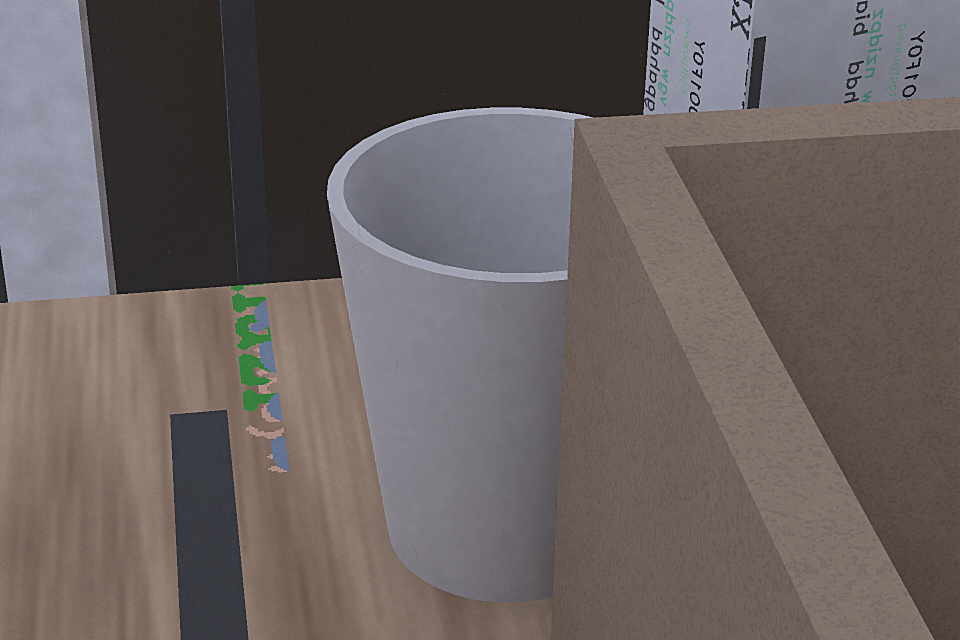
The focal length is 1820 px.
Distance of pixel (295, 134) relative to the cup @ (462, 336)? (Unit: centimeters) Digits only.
210.2
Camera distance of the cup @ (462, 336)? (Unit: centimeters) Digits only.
32.2
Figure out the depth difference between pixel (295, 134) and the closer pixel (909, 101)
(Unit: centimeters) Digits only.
211.2
